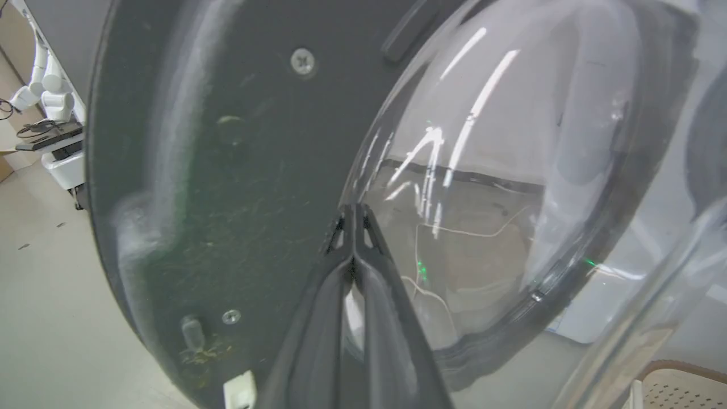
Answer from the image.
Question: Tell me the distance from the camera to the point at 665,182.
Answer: Approx. 31.7 cm.

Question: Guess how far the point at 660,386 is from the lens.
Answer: Approx. 35.7 cm.

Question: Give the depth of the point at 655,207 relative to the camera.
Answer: Approx. 33.3 cm.

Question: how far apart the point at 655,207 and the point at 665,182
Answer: Approx. 3.4 cm.

